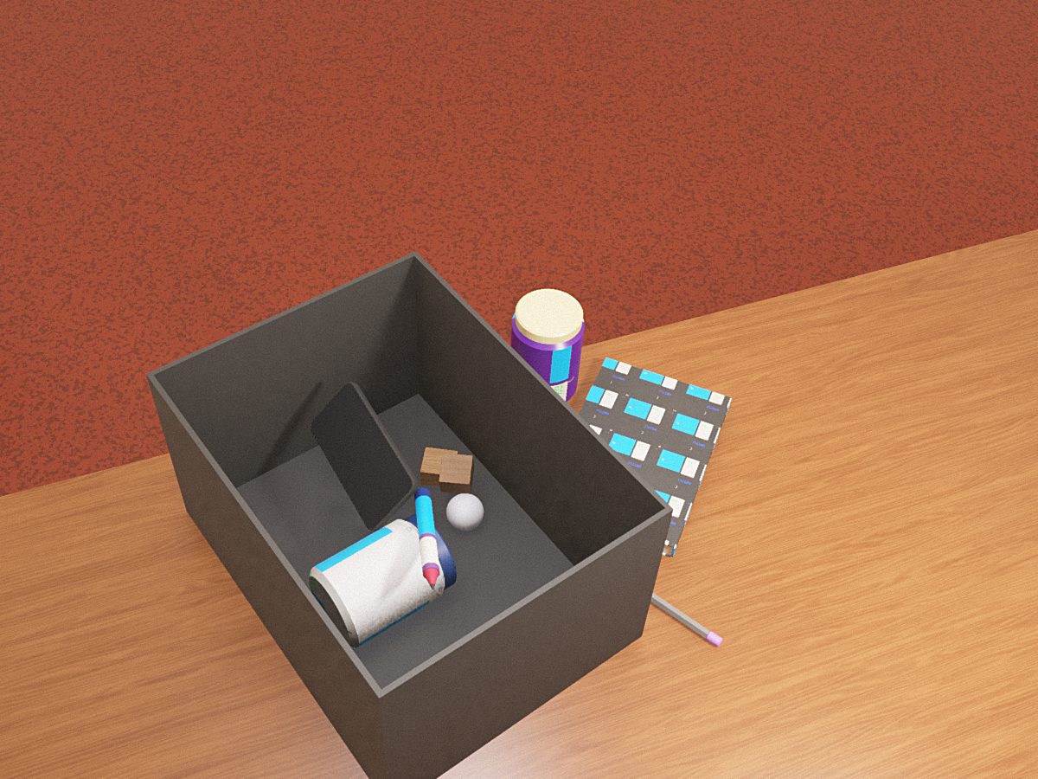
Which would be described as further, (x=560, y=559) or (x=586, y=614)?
(x=560, y=559)

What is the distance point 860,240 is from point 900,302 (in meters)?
1.081

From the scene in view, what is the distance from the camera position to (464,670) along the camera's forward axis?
93.6cm

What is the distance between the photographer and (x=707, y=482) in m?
1.292

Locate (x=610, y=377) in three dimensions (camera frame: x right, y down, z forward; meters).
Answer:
(0.108, -0.014, 1.363)

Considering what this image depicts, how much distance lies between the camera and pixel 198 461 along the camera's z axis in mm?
1048

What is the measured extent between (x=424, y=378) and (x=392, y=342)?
0.076m

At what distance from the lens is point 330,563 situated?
1102 mm

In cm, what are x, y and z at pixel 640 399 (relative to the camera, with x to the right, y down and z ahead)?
(14.2, 1.2, 134.3)

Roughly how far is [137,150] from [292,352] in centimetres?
166.5

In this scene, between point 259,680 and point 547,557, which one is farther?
point 547,557

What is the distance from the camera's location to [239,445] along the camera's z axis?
1212mm

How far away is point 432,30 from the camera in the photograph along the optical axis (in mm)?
3004

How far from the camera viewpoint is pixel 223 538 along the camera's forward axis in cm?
112.1

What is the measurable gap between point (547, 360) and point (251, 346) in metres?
0.334

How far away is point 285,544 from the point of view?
1.210 metres
